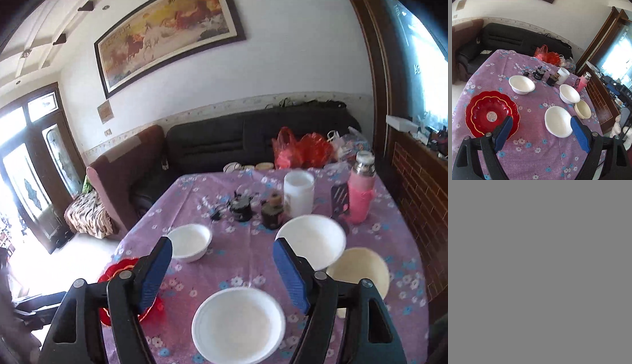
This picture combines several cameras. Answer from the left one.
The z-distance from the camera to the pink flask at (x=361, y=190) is 318 mm.
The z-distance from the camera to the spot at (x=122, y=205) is 1351 mm.
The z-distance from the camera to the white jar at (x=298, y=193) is 406 mm.
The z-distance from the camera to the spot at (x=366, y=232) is 325 mm.
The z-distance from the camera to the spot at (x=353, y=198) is 336 mm.
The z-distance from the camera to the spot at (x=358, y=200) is 328 mm.
